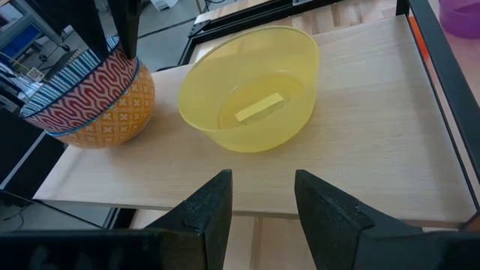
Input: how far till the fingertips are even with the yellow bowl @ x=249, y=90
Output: 0.149 meters
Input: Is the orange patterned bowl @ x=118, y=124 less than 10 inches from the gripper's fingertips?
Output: yes
